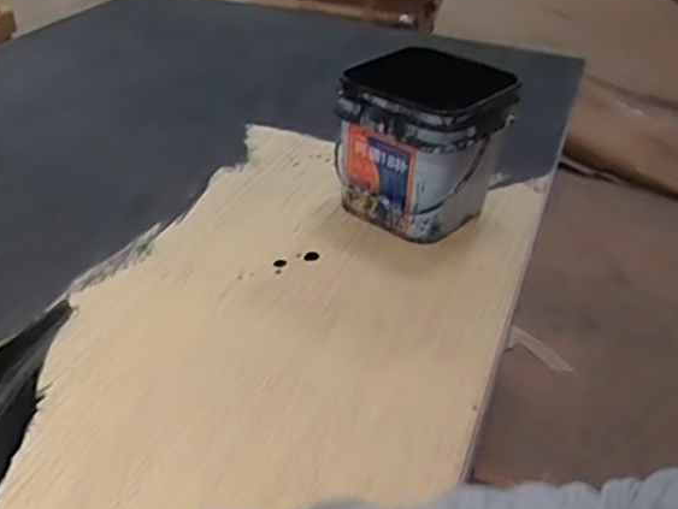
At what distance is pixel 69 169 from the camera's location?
1063 millimetres

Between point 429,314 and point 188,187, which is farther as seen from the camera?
point 188,187

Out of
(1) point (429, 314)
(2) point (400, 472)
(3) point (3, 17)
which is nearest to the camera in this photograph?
(2) point (400, 472)

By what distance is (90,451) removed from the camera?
2.157 ft

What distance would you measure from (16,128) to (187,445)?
2.366ft

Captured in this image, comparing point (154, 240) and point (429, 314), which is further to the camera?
point (154, 240)

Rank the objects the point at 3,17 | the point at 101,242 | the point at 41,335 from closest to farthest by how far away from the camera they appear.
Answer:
the point at 41,335
the point at 101,242
the point at 3,17

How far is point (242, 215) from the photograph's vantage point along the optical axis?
1013 mm

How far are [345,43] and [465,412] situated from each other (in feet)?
3.133

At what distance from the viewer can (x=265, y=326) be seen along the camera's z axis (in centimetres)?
81.3

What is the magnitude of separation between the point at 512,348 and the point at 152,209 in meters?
1.491

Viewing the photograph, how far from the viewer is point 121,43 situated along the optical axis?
140.9cm

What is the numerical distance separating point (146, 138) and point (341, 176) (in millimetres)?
344

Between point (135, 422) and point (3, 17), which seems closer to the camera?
point (135, 422)

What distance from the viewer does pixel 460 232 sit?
102.0 cm

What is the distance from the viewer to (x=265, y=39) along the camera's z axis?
4.873ft

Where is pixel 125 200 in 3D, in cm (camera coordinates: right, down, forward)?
(-31.7, -8.0, 102.8)

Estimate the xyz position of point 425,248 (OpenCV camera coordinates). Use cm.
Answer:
(12.0, -0.7, 97.5)

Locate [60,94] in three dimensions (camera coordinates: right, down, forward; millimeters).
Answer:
(-489, -280, 1223)

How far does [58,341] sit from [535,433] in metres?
1.259

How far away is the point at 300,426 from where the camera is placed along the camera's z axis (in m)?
0.701

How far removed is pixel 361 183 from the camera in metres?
0.990

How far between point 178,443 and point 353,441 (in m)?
0.176
